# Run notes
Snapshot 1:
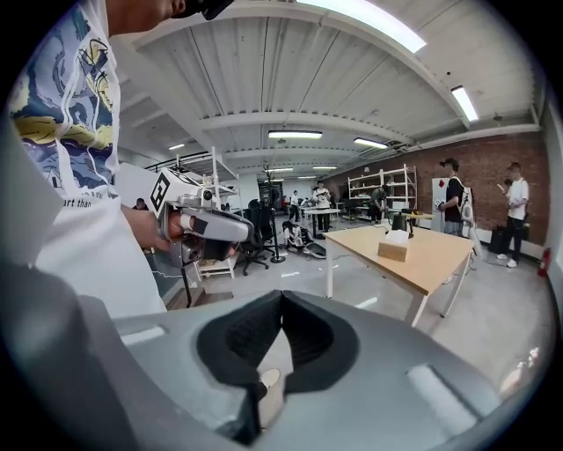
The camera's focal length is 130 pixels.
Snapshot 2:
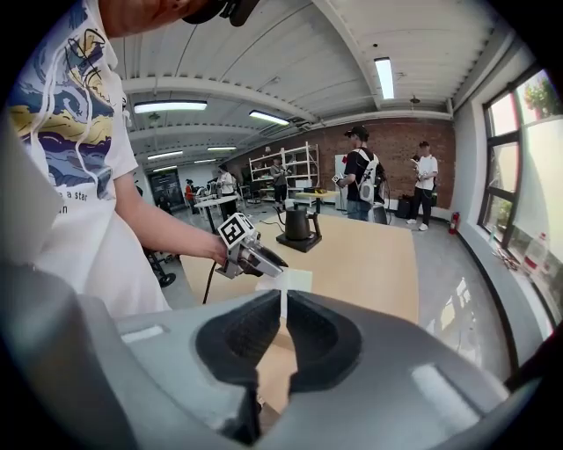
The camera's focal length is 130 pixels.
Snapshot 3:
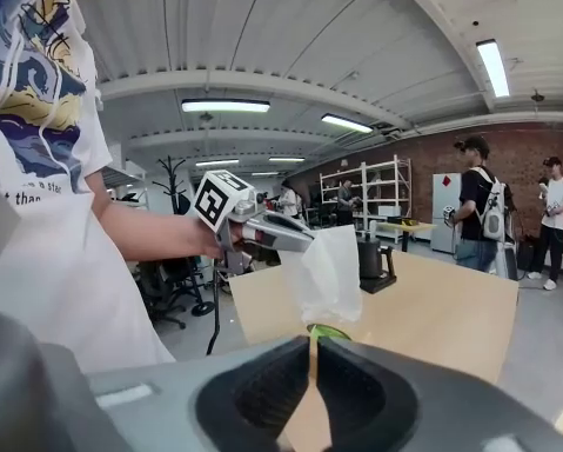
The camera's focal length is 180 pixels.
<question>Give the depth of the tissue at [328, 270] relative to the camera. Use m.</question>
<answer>approximately 0.23 metres</answer>
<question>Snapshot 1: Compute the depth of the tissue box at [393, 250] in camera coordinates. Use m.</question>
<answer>approximately 0.59 metres</answer>
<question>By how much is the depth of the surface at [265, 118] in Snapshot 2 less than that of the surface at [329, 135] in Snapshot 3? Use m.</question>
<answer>1.96 metres</answer>
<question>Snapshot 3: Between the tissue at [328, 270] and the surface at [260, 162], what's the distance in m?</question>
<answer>approximately 5.56 metres</answer>
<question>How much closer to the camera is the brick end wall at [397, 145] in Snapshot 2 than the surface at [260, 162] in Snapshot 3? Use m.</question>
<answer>2.99 metres</answer>
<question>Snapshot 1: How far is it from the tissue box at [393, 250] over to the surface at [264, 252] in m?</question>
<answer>approximately 2.48 metres</answer>
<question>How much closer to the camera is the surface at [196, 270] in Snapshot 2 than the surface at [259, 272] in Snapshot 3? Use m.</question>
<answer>0.43 metres</answer>
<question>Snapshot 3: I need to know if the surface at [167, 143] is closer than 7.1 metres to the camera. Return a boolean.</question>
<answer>true</answer>
